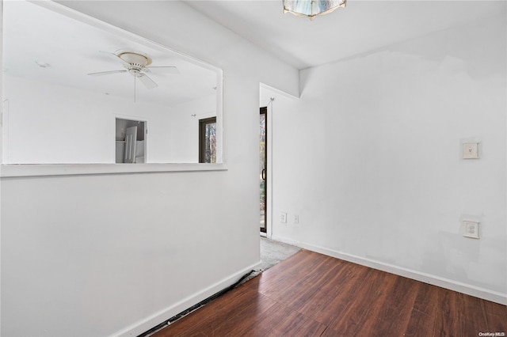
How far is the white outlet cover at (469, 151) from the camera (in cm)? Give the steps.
Edges: (470, 142), (470, 159)
Real size ≈ 14.6 cm
Size in the image = 159 - 142 = 17 px
Focal length ≈ 240 px
Distance from the camera = focal length · real size / size in the image = 240 · 14.6 / 17 = 206.1 cm
